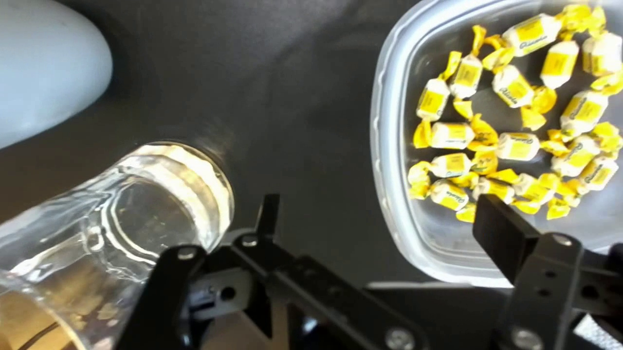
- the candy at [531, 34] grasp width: 0.7 inches
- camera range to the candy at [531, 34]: 7.8 inches
